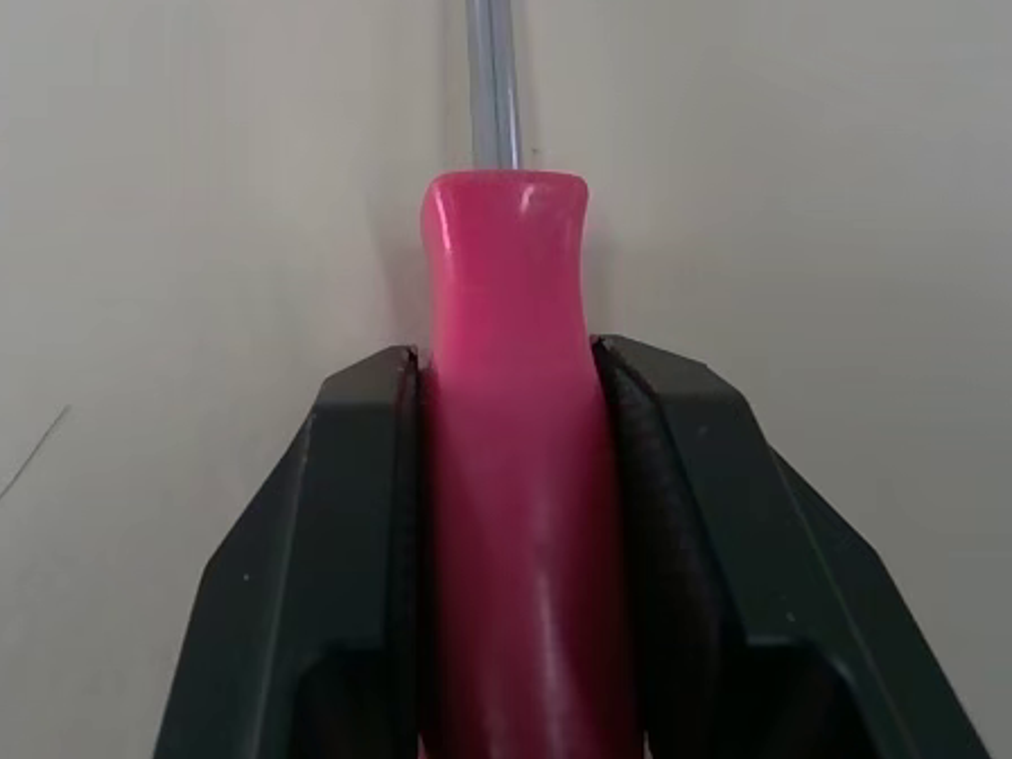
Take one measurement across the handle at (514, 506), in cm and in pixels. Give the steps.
Real span: about 1.6 cm
Endpoints: (431, 511), (616, 501)
Span in pixels = sqrt((616 - 431)^2 + (511 - 501)^2) = 185 px
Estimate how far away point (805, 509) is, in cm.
6.7
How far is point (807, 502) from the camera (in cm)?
6.7
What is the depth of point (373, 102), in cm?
11.4
